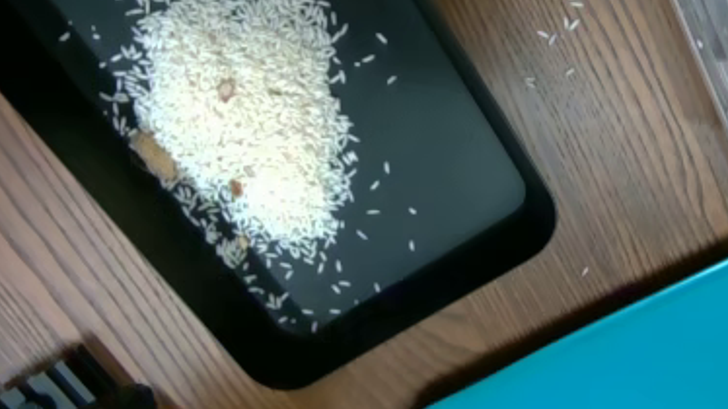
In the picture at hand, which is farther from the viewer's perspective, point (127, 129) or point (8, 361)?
point (8, 361)

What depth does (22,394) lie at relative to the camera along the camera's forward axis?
0.392m

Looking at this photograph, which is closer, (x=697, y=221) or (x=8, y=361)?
(x=697, y=221)

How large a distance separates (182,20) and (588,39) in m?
0.204

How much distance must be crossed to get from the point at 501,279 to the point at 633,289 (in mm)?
79

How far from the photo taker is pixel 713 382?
0.364m

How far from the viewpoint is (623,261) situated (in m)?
0.348

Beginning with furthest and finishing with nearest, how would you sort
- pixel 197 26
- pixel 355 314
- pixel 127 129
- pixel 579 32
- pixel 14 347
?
pixel 14 347, pixel 355 314, pixel 127 129, pixel 197 26, pixel 579 32

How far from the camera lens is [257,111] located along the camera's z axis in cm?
34.0

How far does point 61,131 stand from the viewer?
326mm

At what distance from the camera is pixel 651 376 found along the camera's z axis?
0.366 metres

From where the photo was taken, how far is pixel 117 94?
0.345 meters

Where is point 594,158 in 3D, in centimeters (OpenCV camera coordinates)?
(12.5, -2.5, 33.0)

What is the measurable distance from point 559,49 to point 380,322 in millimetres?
182

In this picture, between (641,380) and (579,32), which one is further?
(641,380)

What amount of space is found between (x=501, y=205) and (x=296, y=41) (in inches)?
5.41

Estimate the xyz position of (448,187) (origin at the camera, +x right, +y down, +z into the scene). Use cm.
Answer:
(4.7, -0.9, 34.3)

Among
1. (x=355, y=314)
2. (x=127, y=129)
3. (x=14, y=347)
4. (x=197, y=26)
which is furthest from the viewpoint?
(x=14, y=347)

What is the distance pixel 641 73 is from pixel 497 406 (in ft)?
0.707

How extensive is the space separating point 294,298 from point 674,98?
0.239m

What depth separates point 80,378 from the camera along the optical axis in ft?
1.282

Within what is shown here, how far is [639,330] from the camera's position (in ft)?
1.170

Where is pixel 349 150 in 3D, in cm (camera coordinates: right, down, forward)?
(-0.6, -2.9, 34.3)
